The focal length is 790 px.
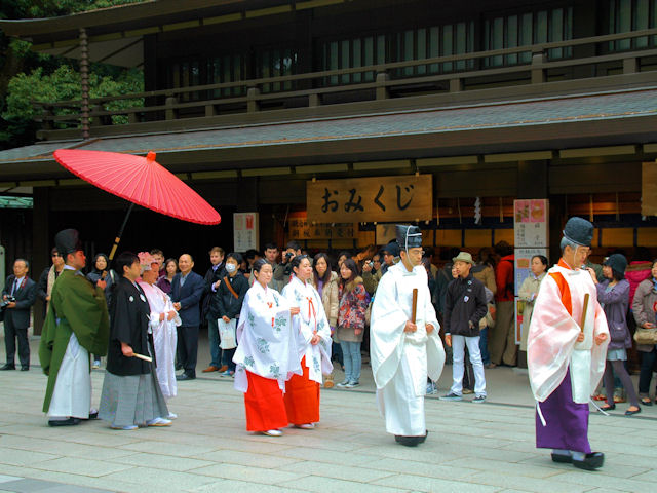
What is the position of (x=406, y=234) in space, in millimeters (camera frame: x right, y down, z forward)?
(688, -105, 6984)

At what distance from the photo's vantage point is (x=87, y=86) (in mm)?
15242

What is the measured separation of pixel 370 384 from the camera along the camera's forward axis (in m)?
10.4

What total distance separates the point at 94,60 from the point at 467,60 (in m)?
9.33

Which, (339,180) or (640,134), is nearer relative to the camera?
(640,134)

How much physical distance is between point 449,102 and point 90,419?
7.62m

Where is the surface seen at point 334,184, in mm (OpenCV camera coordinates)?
(93, -1022, 12953)

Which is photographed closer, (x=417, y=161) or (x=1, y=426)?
(x=1, y=426)

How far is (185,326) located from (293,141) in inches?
124

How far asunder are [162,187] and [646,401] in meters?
5.67

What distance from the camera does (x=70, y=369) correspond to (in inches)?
306

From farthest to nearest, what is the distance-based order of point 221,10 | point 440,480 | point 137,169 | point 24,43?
point 24,43
point 221,10
point 137,169
point 440,480

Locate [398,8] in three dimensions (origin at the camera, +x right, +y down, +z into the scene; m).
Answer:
(1.29, -4.35, 14.40)

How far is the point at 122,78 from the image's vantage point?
24891 millimetres

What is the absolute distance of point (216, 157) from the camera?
40.6 feet

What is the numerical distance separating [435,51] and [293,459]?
31.6 ft

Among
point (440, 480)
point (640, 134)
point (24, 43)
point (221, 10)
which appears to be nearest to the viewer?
point (440, 480)

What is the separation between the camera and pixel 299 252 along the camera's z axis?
37.2ft

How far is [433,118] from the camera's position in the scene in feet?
39.3

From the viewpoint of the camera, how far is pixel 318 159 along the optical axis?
12.3m

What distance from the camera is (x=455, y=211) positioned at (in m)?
14.0

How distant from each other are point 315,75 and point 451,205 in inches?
130

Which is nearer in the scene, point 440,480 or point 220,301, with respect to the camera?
point 440,480
